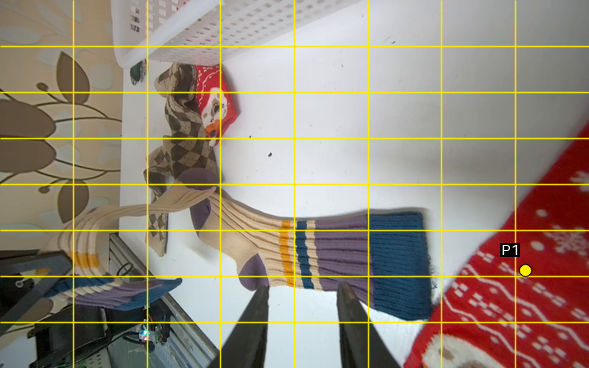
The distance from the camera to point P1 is 12 centimetres.
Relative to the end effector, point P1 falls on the right.
